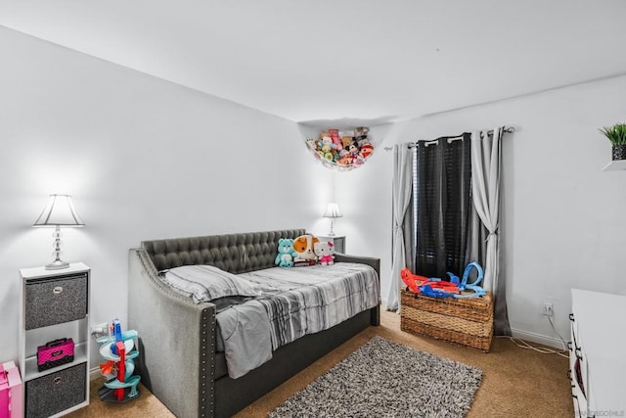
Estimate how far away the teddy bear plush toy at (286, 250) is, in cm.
346.5
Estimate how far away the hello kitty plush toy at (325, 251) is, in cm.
346.1
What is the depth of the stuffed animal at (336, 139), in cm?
417.2
